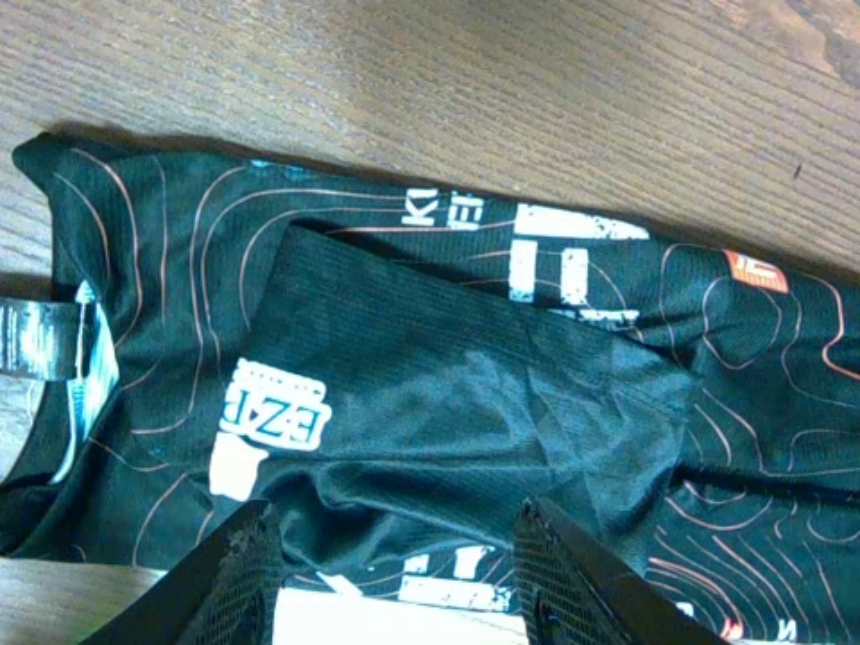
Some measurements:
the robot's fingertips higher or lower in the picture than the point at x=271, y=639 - Higher.
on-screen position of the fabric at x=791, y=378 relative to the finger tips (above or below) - Above.
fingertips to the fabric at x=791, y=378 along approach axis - 14.3cm.
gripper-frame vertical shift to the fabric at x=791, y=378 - Down 5.9cm.
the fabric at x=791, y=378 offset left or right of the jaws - Right 17.0cm.
